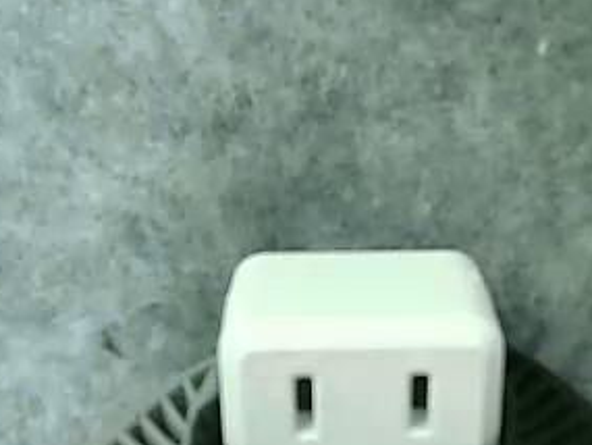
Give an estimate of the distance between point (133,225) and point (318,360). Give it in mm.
I get 36 millimeters.
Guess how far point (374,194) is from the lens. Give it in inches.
I'd say 4.7 inches.
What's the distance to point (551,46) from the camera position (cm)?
It's about 11.7 centimeters away.
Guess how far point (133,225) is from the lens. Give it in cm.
It's roughly 12.1 centimeters from the lens.
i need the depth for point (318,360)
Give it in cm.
I'd estimate 9.6 centimeters.
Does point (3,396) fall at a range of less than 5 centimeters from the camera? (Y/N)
N
